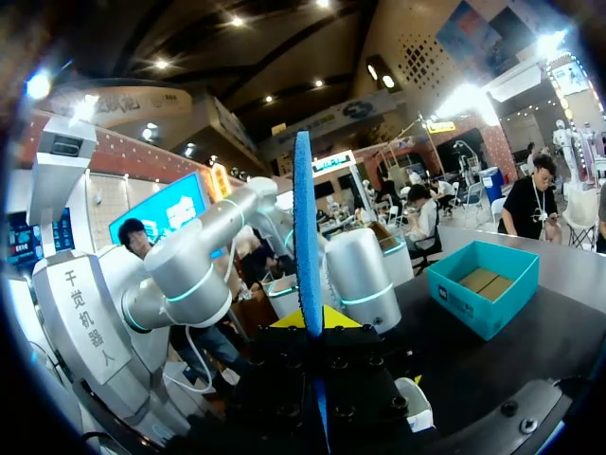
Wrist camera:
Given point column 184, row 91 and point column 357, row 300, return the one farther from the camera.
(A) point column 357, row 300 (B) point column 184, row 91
(B)

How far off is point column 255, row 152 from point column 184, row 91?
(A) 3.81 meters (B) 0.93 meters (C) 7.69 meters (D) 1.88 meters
(A)

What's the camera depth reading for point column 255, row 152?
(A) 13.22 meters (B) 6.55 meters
(B)

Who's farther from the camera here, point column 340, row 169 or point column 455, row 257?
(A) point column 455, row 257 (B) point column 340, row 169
(B)

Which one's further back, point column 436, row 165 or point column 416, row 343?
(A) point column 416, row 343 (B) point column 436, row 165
(B)

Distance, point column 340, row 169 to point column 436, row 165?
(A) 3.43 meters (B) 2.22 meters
(A)

